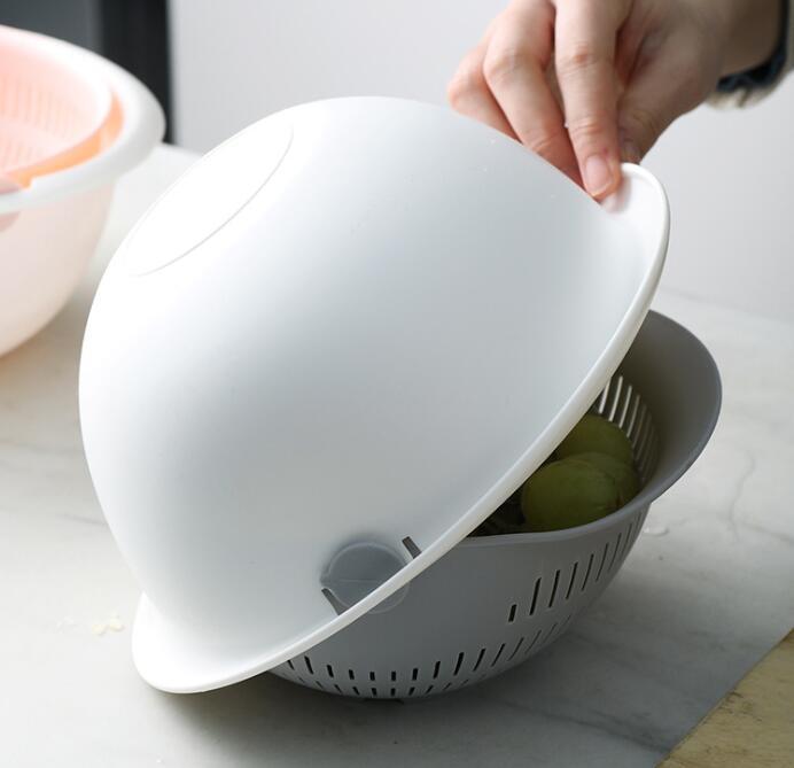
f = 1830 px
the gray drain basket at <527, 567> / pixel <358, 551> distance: 68 millimeters
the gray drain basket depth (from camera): 652 millimeters
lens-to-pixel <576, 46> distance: 782 millimeters
